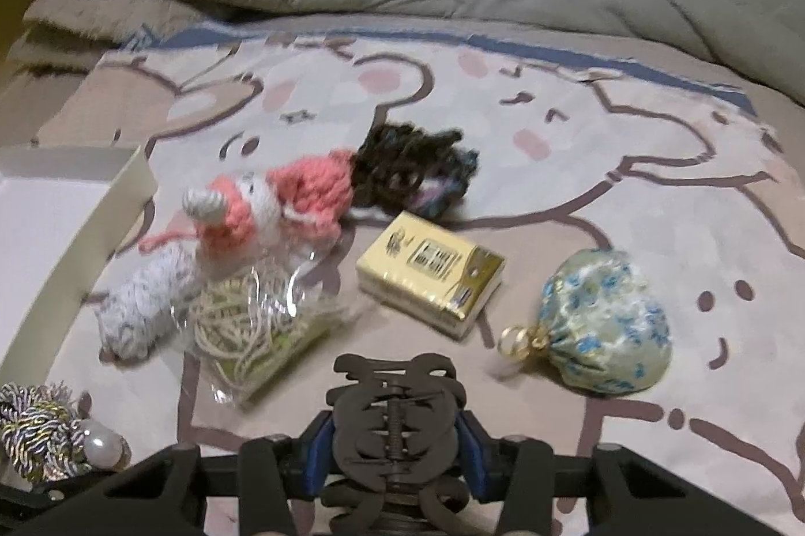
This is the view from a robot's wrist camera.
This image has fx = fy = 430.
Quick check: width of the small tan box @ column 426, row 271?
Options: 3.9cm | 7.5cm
7.5cm
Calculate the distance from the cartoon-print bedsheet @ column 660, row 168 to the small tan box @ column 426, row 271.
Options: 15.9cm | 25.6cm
25.6cm
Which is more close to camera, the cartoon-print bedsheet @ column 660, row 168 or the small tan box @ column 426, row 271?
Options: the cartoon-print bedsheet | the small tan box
the small tan box
